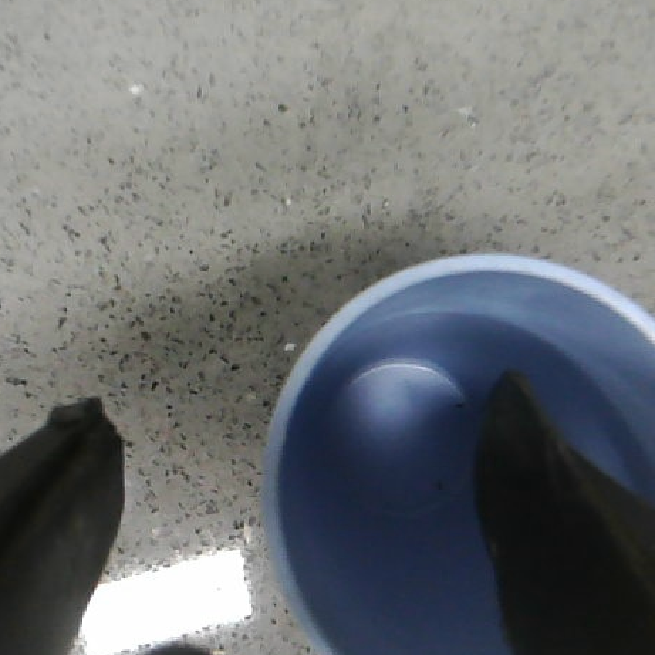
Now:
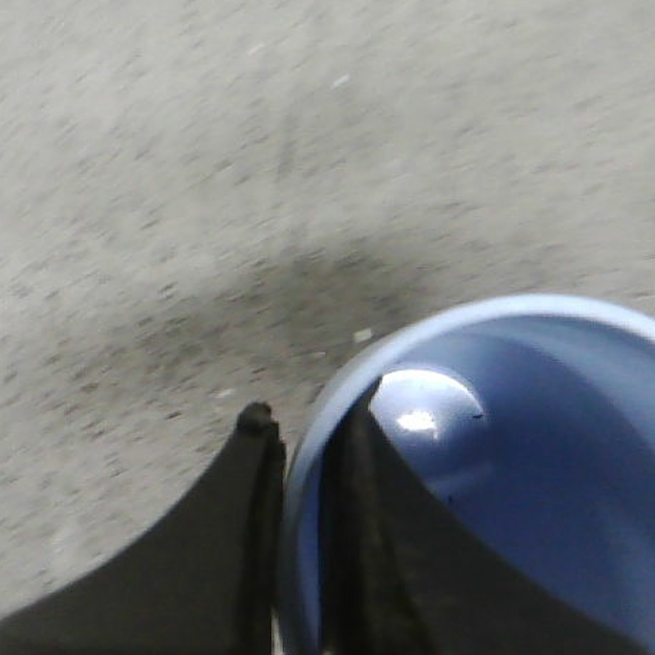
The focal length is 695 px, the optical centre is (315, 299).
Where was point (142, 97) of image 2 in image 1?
[210, 31]
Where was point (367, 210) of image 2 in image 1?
[445, 159]
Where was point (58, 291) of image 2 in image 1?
[118, 234]
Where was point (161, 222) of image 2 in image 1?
[227, 164]
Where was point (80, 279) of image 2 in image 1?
[141, 221]
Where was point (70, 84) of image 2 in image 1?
[134, 16]
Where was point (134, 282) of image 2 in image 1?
[197, 226]
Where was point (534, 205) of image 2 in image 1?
[626, 158]
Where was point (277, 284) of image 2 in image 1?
[348, 234]
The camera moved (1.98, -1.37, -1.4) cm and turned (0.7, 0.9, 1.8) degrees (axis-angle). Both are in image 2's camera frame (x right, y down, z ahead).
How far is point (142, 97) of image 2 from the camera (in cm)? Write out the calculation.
In image 1: (210, 31)
Lens distortion: small
Without the rotation = (210, 31) rotated by (-0.7, -0.9, -1.8) degrees = (191, 44)
Shift in y = 44 − 97 = -53 px
Pixels from centre = 44 − 299 = -255 px
Depth = (focal length × move down − pixels from centre × move ahead) / shift = (695 × (-1.37) − (-255) × (-1.4)) / (-53) = (-952.15 − 357) / (-53) = -1309.15 / (-53) = 24.7 cm
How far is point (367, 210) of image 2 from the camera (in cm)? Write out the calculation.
In image 1: (445, 159)
Lens distortion: small
Without the rotation = (445, 159) rotated by (-0.7, -0.9, -1.8) degrees = (429, 164)
Shift in x = 429 − 367 = 62 px
Pixels from centre = 429 − 315 = 114 px
Depth = (focal length × move right − pixels from centre × move ahead) / shift = (695 × 1.98 − 114 × (-1.4)) / 62 = (1376.1 − (-159.6)) / 62 = 1535.7 / 62 = 24.8 cm
